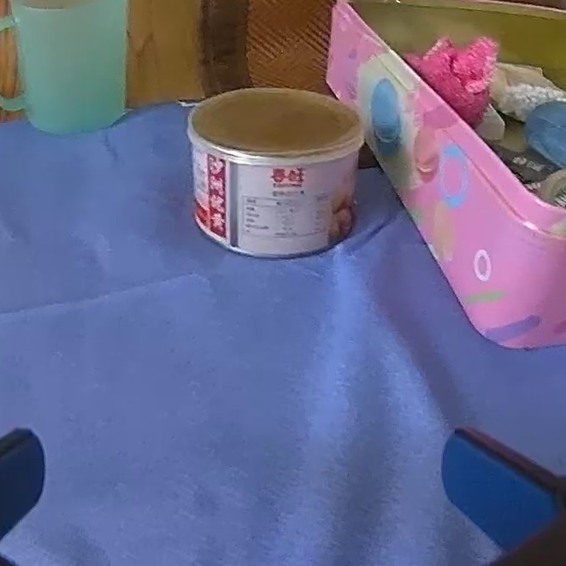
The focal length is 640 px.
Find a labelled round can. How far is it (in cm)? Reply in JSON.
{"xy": [276, 156], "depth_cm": 26.6}
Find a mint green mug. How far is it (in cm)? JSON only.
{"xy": [67, 17], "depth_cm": 35.6}
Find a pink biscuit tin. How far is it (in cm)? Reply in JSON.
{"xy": [537, 272], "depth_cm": 22.6}
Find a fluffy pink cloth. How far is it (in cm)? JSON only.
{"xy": [456, 71], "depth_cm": 33.1}
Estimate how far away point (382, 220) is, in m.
0.32
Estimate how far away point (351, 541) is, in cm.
18.3
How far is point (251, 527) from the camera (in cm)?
18.9
